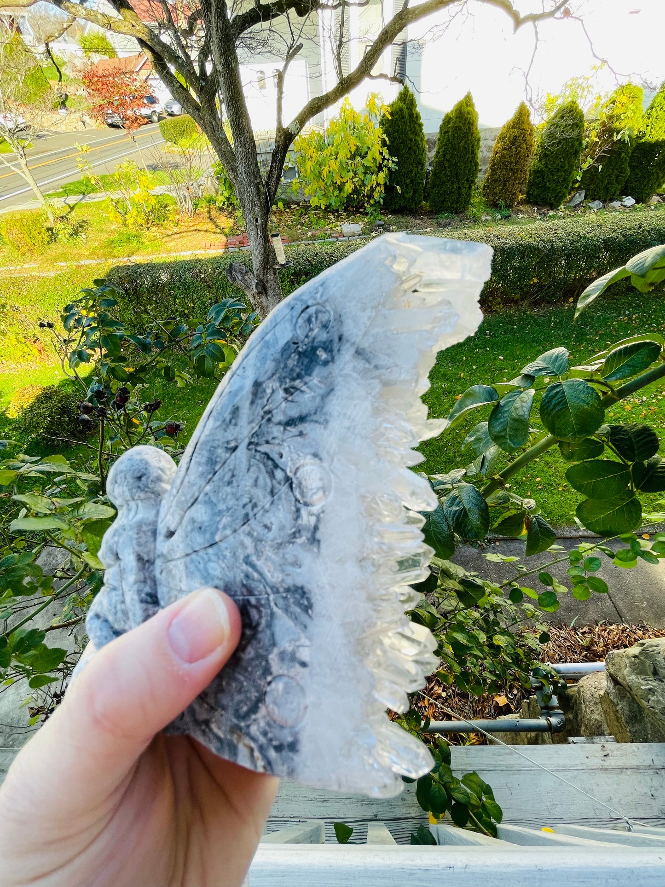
what is distance of the metal pipe railing @ 524,724 to the camera
a) 129.0 cm
b) 251.2 cm
c) 66.3 cm
a
Can you tell if the point at 361,500 is more than 110 cm away from the camera?
a) Yes
b) No
b
Quick one: depth of the point at 333,508?
a) 91.4 cm
b) 130.9 cm
c) 187.6 cm
d) 63.8 cm
d
From this vantage point, how far off is the point at 644,618?
a) 300.4 cm
b) 497.2 cm
c) 181.5 cm
d) 109.6 cm
c
